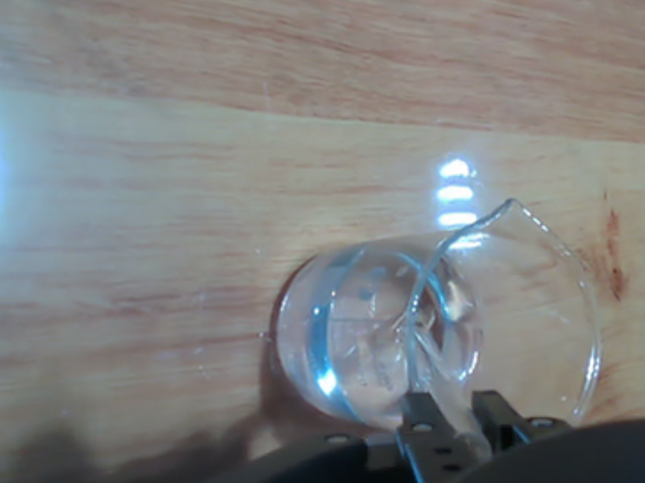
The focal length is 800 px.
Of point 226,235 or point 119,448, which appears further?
point 226,235

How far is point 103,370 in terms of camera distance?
320mm

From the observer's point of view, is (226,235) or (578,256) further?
(578,256)

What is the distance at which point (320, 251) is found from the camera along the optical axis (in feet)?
1.224

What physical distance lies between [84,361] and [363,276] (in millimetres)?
115

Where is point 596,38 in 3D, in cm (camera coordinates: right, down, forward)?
(16.1, -12.0, 47.3)

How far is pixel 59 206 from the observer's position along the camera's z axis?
317mm

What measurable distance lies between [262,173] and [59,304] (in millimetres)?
105

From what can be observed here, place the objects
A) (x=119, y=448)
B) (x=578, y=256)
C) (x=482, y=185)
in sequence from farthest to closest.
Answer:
1. (x=578, y=256)
2. (x=482, y=185)
3. (x=119, y=448)

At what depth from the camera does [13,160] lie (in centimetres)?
31.0

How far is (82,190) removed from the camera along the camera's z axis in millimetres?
322

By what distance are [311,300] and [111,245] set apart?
0.085 m

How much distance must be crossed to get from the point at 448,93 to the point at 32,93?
8.16 inches

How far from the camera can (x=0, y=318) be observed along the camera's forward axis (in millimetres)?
303

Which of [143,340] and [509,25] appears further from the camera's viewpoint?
[509,25]

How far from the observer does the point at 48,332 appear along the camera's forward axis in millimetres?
311

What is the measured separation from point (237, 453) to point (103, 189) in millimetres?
126

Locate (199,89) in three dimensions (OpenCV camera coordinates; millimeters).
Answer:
(-54, -66, 350)

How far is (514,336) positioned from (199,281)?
0.161 meters

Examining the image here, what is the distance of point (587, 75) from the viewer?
468 mm

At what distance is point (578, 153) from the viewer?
459 millimetres

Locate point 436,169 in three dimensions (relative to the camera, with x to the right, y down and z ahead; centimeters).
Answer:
(5.8, -3.7, 40.9)

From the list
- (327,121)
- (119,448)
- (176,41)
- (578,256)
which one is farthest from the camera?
(578,256)
